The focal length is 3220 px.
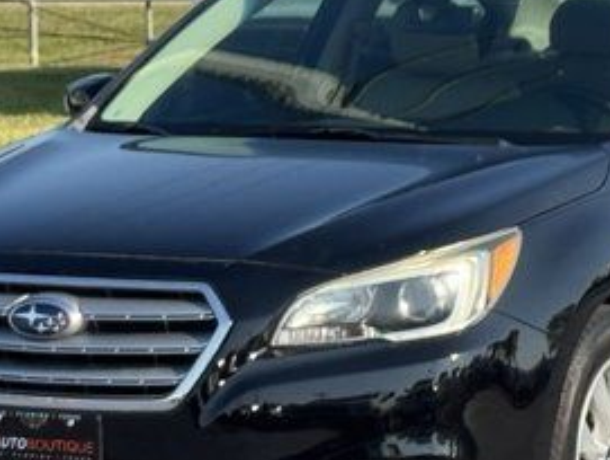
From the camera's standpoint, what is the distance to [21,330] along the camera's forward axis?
7173 mm

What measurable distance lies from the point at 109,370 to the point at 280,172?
83 centimetres

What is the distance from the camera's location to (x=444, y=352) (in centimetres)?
702

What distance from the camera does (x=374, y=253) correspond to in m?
7.11

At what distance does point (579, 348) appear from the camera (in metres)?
7.29

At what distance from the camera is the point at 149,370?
7.05 m

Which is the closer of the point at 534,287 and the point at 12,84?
the point at 534,287

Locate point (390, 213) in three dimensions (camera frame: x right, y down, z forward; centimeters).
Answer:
(19, -4, 729)

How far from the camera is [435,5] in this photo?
847cm

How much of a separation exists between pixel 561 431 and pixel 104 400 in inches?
40.8

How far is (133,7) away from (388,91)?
27.4 meters

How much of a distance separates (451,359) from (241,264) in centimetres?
51

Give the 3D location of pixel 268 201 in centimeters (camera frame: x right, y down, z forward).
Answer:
(-8, -6, 742)

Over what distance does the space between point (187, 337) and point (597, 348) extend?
979 mm

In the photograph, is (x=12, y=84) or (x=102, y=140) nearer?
(x=102, y=140)

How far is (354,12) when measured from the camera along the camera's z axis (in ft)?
28.2

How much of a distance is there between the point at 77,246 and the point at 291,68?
55.2 inches

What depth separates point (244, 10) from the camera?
8.86 metres

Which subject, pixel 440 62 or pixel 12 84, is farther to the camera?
pixel 12 84

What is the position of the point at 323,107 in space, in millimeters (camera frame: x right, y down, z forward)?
(46, -315, 8270)

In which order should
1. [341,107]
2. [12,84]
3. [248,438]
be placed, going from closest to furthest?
[248,438] < [341,107] < [12,84]

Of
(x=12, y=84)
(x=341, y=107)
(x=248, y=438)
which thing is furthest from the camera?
(x=12, y=84)

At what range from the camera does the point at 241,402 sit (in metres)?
6.97
